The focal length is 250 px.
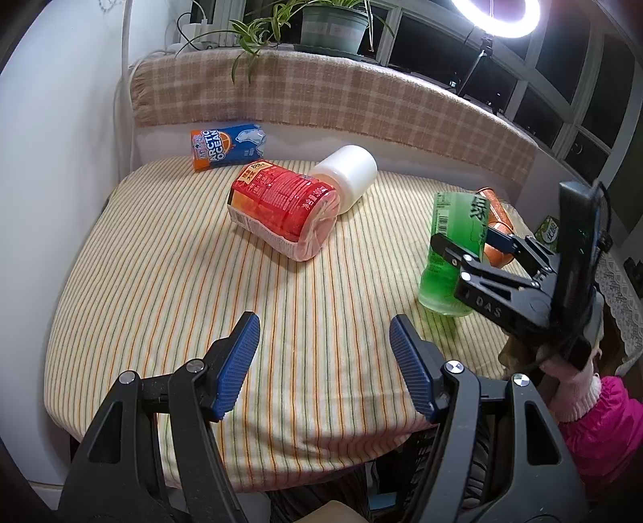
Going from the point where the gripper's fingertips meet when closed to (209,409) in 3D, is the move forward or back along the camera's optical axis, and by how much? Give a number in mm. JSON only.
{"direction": "back", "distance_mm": 75}

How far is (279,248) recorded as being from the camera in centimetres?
23.6

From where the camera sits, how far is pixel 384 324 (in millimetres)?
231

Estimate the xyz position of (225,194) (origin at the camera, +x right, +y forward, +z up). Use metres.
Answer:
(-0.137, 0.320, 0.083)

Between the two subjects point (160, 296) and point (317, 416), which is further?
point (160, 296)

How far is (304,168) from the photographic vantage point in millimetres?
408

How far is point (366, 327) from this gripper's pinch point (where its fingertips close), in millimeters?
108

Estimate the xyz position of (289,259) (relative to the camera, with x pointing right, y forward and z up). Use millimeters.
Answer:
(-36, 265, -5)

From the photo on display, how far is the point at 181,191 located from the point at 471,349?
0.428m

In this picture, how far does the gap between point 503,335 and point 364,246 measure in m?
0.219

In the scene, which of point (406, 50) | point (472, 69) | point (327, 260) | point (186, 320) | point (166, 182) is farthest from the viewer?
point (406, 50)

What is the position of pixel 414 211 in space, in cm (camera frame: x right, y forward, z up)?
(14.8, 37.8, 7.0)

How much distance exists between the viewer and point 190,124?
35.4 centimetres

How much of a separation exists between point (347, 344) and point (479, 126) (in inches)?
19.68

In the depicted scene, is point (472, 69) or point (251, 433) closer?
point (251, 433)

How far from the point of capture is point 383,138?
419 mm

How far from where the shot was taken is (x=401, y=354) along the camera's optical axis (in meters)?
0.093

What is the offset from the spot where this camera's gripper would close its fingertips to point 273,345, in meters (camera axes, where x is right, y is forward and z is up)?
(-0.042, 0.067, -0.043)

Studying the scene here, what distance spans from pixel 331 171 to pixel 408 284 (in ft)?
0.520

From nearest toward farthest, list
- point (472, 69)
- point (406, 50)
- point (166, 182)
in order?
1. point (166, 182)
2. point (472, 69)
3. point (406, 50)

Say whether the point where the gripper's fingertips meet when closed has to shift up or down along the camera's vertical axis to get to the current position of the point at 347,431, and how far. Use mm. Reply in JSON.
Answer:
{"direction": "down", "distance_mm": 102}

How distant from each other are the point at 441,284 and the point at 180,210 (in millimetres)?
316

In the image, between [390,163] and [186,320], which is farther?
[390,163]

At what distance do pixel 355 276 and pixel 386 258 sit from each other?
5.4cm

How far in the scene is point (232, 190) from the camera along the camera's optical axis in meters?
0.234

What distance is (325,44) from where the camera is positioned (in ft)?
1.151

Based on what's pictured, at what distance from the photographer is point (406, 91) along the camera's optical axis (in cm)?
34.9
